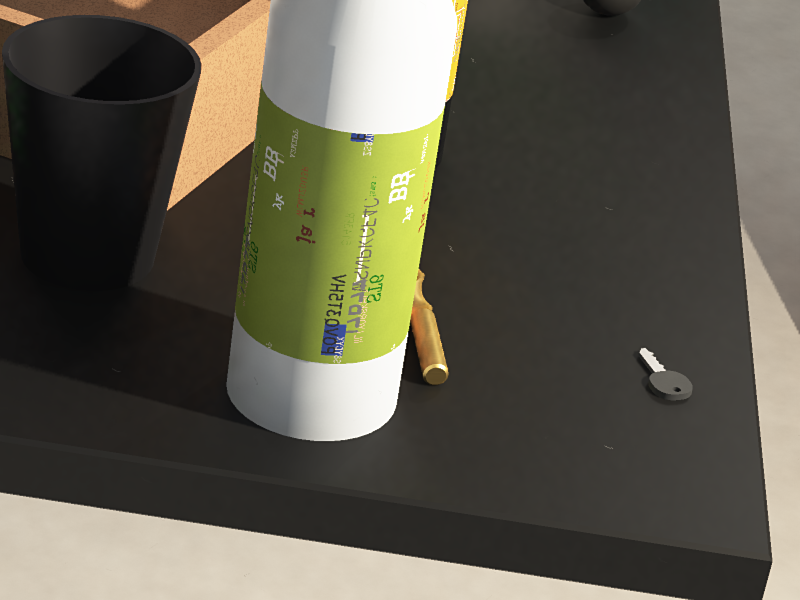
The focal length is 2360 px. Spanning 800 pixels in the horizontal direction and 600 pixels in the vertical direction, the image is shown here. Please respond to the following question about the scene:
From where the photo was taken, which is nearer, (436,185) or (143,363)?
(143,363)

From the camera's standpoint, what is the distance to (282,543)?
2.316 metres

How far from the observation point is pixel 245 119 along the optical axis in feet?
4.012

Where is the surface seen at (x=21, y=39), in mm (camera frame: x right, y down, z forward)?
(-173, -119, 1079)

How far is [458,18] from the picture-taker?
1196 millimetres

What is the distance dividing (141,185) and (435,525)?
210 millimetres

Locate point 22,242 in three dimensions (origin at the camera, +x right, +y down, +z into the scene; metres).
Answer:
(-0.176, -0.027, 1.100)

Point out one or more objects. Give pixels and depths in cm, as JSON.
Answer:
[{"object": "cup", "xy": [95, 148], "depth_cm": 104.4}, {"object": "key", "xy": [665, 379], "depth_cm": 109.0}]

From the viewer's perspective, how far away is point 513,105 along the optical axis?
131.9 centimetres

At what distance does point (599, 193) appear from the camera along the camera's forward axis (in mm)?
1244

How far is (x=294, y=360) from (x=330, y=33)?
0.151 m

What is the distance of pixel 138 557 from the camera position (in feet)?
7.439

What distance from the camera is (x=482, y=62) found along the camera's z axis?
4.467 ft

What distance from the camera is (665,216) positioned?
1232mm

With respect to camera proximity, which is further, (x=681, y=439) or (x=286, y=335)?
(x=681, y=439)

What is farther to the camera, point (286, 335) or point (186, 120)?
point (186, 120)

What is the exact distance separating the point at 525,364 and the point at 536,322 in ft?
0.127

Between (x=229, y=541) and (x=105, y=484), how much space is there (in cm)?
132.2
